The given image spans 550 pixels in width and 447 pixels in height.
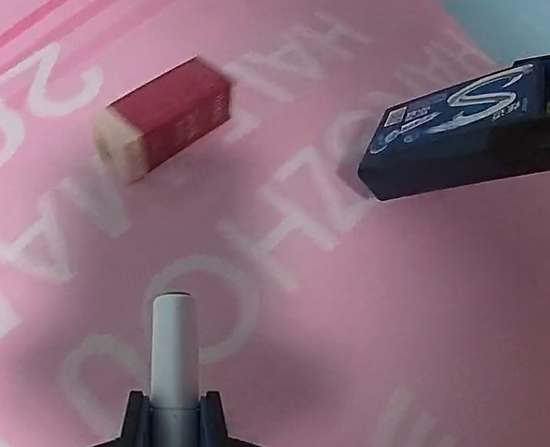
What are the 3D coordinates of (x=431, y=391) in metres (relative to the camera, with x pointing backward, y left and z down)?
(-0.185, -0.069, 0.067)

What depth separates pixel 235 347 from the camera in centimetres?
18.2

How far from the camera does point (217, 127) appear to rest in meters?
0.24

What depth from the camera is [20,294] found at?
180mm

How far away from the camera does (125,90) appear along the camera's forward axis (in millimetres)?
251

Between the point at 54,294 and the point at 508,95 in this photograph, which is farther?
the point at 54,294

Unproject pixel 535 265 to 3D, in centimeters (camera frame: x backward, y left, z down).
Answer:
(-22.9, -14.2, 1.6)

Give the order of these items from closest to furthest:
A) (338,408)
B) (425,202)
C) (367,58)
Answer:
(338,408) < (425,202) < (367,58)

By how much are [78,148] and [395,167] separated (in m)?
0.15

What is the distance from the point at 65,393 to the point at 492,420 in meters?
0.18

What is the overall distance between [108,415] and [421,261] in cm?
15.3

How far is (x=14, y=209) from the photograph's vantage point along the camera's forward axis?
201mm

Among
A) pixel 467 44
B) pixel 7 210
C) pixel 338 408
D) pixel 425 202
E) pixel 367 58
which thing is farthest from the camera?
pixel 467 44

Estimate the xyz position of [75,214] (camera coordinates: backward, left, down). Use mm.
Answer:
(-205, 90, -6)

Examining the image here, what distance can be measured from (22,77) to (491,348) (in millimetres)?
295

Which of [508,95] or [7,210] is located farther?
[7,210]

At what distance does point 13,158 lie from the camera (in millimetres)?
218

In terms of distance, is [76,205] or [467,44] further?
[467,44]

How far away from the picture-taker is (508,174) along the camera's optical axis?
0.15 m

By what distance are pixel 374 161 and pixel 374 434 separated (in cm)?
11.1

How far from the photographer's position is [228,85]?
22.0cm

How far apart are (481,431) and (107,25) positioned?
0.32m

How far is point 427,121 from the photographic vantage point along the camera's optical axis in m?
0.19
